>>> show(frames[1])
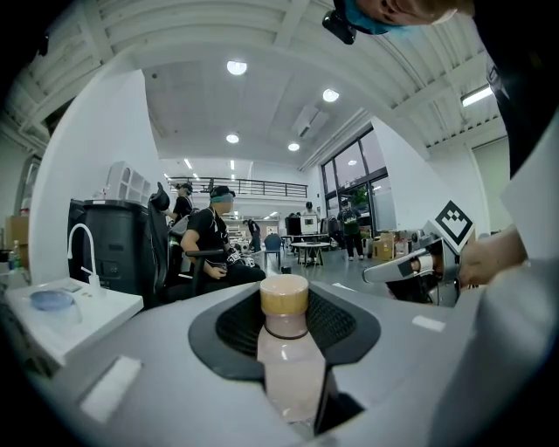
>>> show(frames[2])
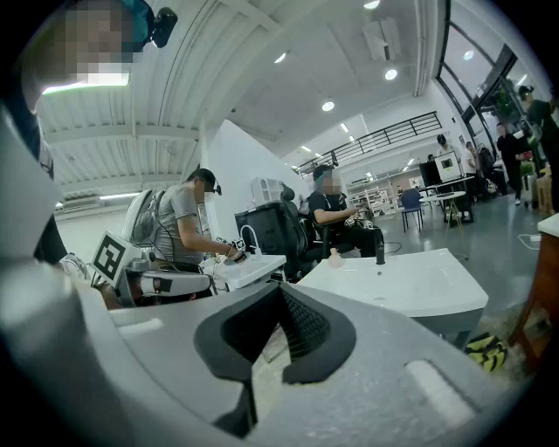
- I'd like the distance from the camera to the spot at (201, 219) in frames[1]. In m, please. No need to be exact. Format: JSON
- {"estimate_m": 0.9}
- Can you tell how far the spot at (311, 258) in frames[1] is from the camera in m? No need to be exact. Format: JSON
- {"estimate_m": 3.2}
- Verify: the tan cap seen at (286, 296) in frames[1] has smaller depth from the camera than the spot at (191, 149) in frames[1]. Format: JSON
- {"estimate": true}
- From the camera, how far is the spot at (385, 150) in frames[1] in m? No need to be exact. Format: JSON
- {"estimate_m": 3.0}
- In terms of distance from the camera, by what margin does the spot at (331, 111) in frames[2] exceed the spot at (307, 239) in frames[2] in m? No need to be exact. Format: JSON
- {"estimate_m": 3.3}
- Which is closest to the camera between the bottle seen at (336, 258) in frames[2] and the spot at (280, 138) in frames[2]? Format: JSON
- {"estimate": "bottle seen at (336, 258) in frames[2]"}
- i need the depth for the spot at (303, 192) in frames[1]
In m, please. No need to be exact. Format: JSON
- {"estimate_m": 6.5}
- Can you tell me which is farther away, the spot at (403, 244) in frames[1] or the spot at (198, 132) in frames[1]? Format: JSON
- {"estimate": "spot at (198, 132) in frames[1]"}
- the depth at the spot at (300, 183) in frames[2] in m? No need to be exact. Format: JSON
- {"estimate_m": 4.4}
